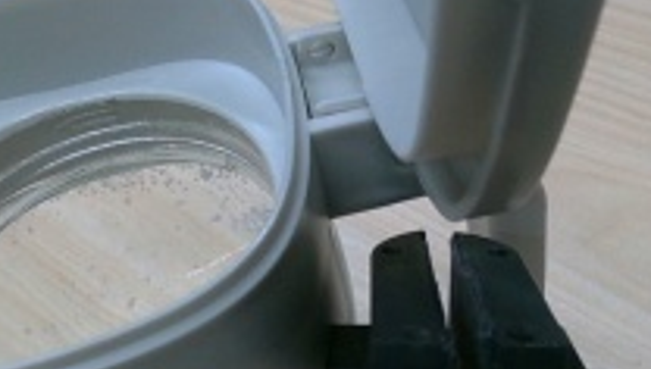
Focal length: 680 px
Where in the image can you see the jar? Answer "skip" if you can't see it. [26, 279]
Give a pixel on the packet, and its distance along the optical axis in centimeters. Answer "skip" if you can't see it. skip
